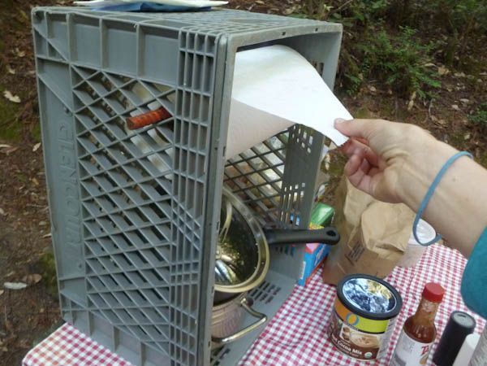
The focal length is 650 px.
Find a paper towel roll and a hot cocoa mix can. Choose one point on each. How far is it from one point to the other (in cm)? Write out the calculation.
Paper towel roll: at (267, 101), depth ~ 82.9 cm
Hot cocoa mix can: at (364, 316), depth ~ 96.5 cm
Offset in the image plane ~ 33.7 cm
Depth offset = 96.5 - 82.9 = 13.6 cm
Straight-line distance = sqrt(offset in the image plane**2 + depth offset**2) = sqrt(33.7**2 + 13.6**2) = 36.3 cm
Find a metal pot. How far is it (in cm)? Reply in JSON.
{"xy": [251, 247], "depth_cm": 104.7}
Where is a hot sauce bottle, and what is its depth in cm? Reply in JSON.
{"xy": [419, 329], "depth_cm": 95.3}
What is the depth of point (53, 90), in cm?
90.1
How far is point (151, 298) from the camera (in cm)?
92.2
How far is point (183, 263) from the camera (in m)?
0.861
